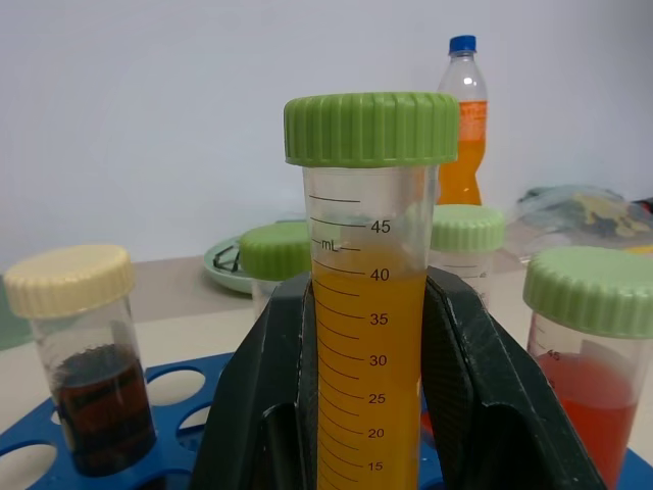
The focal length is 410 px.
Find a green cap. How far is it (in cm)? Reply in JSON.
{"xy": [391, 128], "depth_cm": 6.9}
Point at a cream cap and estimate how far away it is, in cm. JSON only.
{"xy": [59, 283], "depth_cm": 11.9}
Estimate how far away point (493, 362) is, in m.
0.062
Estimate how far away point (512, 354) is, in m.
0.064
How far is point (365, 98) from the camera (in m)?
0.070
